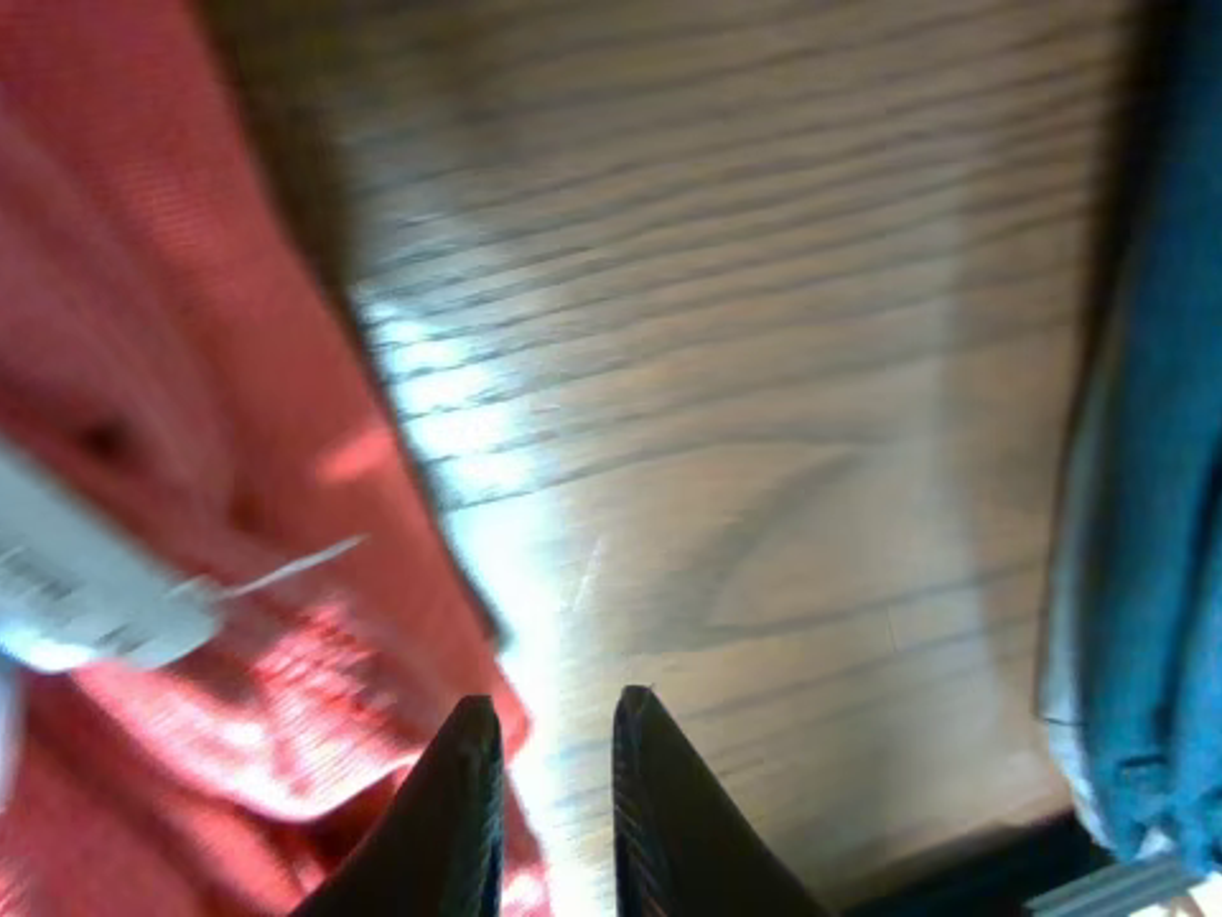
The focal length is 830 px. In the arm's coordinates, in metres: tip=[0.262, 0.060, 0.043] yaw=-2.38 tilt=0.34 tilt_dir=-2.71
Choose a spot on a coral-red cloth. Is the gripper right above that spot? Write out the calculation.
Coral-red cloth: pixel (14, 233)
Going straight down, the gripper lands at: (446, 495)
Offset right in the picture: about -0.050 m
Offset up in the picture: about 0.050 m
Picture right, in the arm's axes = (cos(yaw), sin(yaw)) = (cos(-2.38), sin(-2.38)) = (-0.724, -0.690)
Picture up, in the arm's axes = (-sin(yaw), cos(yaw)) = (0.690, -0.724)
Move = offset right * picture right + offset up * picture up = -0.050 * (-0.724, -0.690) + 0.050 * (0.690, -0.724) = (0.071, -0.002) m
Target = tip + move = (0.262, 0.060) + (0.071, -0.002) = (0.333, 0.058) m
Length of the move = sqrt(0.071^2 + (-0.002)^2) = 0.071 m
Lined up (within 0.02 m)? 0.071 >= 0.02, so no
